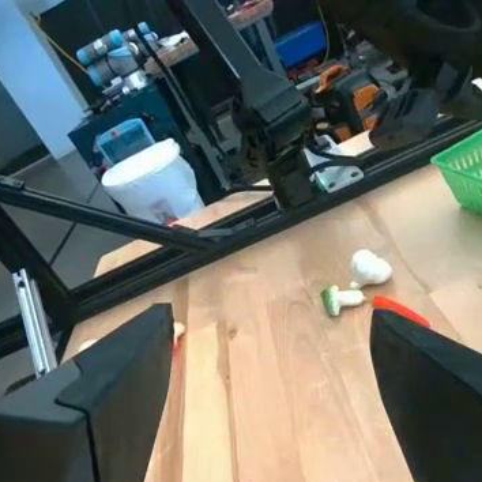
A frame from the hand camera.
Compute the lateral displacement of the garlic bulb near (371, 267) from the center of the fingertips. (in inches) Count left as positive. -4.5
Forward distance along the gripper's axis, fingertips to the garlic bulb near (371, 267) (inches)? 10.8
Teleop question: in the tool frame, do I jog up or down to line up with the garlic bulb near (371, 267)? down
